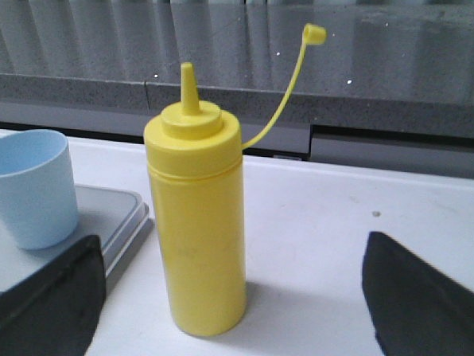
lateral correction for the bottle at (193,145): left
the cup at (27,184) sideways distance from gripper (metres; positive means left): +0.162
remaining stroke from the gripper tips to the cup at (27,184) (metres): 0.176
